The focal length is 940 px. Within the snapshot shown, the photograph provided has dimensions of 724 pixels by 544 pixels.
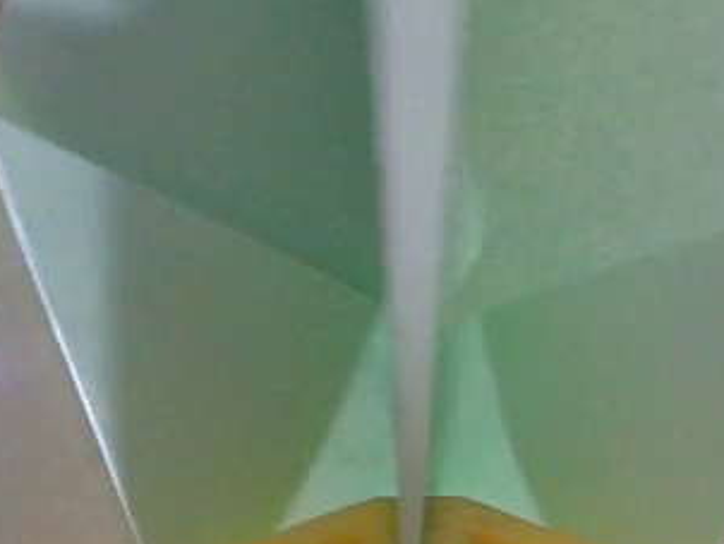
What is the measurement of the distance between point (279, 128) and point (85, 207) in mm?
16

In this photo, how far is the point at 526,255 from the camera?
0.077m

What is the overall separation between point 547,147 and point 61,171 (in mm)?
38

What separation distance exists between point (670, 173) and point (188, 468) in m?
0.049

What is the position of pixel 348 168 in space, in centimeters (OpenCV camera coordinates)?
(-0.1, -0.8, 7.7)

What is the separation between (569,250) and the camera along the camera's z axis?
0.076m

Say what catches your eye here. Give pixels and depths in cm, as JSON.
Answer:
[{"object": "plane", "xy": [643, 94], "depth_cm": 7.3}]

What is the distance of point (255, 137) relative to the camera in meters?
0.075

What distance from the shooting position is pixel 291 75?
0.074 meters

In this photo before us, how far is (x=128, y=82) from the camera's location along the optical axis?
0.237ft

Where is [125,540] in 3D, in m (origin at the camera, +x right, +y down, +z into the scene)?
(-0.021, 0.024, 0.087)

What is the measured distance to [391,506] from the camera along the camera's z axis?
0.088 m

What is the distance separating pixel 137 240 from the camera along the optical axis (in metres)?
0.076

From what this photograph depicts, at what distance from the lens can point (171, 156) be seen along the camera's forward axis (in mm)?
74

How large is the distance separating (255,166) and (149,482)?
0.101 ft
